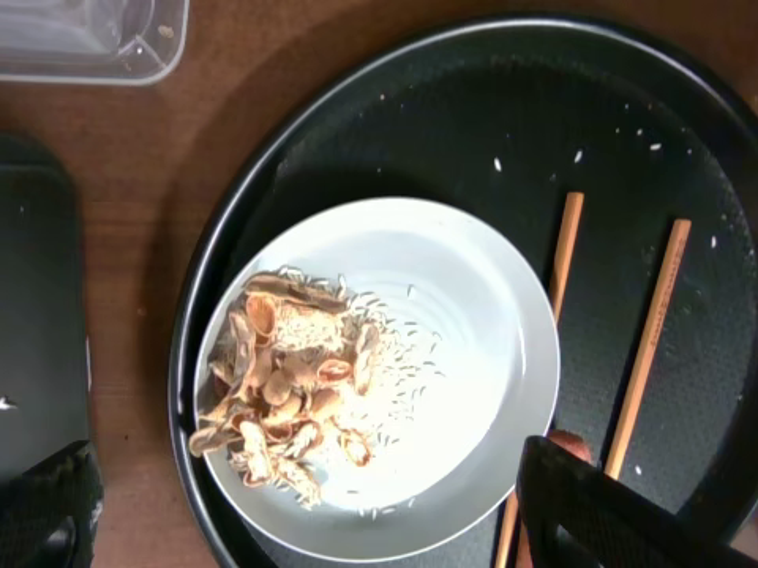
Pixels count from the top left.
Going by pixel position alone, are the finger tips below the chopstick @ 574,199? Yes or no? yes
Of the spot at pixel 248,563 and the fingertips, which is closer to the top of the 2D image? the fingertips
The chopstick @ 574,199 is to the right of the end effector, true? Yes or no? yes
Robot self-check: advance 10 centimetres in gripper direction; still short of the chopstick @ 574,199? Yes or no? yes
